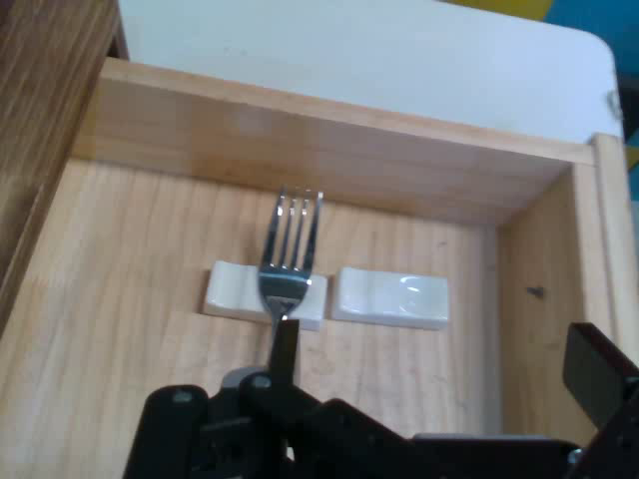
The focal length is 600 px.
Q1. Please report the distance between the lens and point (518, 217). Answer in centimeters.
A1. 41.9 cm

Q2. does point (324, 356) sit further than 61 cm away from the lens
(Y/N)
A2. N

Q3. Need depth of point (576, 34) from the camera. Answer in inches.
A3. 22.9 in

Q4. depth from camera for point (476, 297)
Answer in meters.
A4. 0.416 m

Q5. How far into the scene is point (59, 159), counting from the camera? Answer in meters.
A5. 0.298 m

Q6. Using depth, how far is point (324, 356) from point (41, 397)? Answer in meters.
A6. 0.166 m

